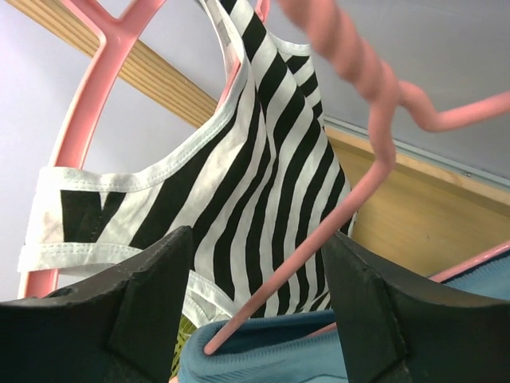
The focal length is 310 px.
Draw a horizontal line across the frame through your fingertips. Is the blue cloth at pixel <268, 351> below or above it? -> below
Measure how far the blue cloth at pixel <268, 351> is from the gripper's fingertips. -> 5.6 cm
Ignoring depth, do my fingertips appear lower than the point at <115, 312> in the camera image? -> no
